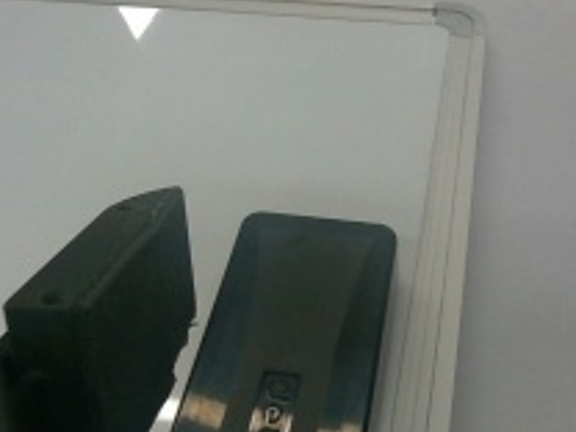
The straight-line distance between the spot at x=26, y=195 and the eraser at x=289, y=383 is 158 millimeters.
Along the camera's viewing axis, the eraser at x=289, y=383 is 158 millimeters out.
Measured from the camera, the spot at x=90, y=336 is 72 millimeters away.
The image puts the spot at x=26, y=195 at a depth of 261 millimeters.
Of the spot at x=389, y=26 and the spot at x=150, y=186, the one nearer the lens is the spot at x=150, y=186.
